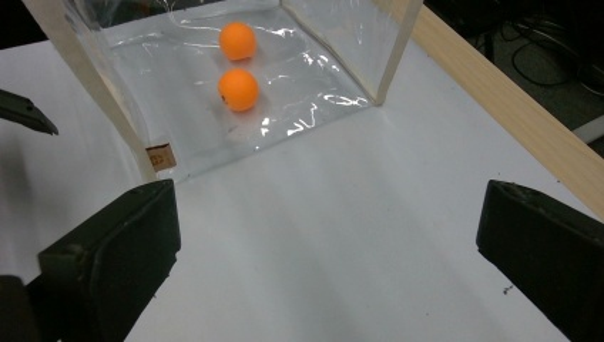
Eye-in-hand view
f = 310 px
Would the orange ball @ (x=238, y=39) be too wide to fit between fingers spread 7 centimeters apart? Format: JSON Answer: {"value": false}
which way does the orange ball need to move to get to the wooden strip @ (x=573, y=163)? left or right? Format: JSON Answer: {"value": "right"}
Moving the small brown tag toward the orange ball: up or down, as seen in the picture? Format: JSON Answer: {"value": "up"}
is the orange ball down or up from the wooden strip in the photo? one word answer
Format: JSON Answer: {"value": "up"}
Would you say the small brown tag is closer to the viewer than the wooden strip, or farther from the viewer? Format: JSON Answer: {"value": "closer"}
